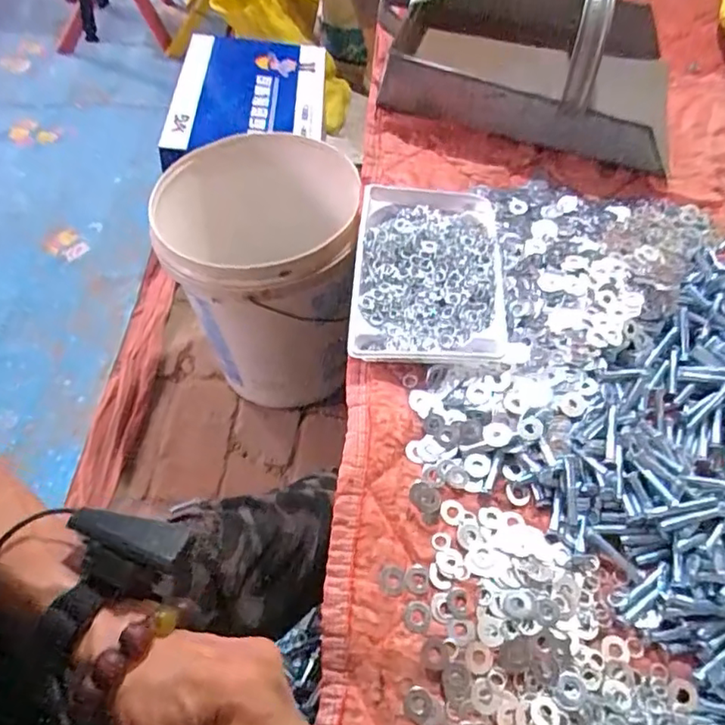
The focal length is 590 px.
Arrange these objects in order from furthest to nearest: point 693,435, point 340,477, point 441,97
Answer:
point 441,97 > point 693,435 > point 340,477

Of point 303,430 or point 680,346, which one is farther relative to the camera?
point 303,430

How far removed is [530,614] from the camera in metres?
0.449

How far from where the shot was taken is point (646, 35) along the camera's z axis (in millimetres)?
793

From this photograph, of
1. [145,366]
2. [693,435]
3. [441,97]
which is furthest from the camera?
[145,366]

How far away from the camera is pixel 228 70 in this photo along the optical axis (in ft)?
3.589

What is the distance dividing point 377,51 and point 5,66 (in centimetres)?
92.0

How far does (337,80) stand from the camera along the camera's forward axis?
1.322m

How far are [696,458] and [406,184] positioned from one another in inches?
16.55

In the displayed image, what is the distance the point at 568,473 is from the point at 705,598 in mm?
132

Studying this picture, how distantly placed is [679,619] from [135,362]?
87.8cm

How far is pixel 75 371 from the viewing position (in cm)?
102.3

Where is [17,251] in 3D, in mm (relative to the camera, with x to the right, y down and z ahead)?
(-658, -212, 1123)

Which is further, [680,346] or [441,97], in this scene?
[441,97]

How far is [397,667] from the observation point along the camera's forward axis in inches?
16.73

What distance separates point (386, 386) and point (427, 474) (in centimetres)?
9.3

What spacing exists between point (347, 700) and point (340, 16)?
1.237 metres

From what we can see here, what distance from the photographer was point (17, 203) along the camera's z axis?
3.768ft

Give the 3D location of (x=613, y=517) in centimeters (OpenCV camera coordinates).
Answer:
(20.9, 12.9, 48.9)

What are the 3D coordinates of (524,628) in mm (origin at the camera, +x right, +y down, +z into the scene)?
(122, 201, 444)

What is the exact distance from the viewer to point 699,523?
0.468 m

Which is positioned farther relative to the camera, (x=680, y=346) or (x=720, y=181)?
(x=720, y=181)

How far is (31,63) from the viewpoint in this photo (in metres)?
1.245
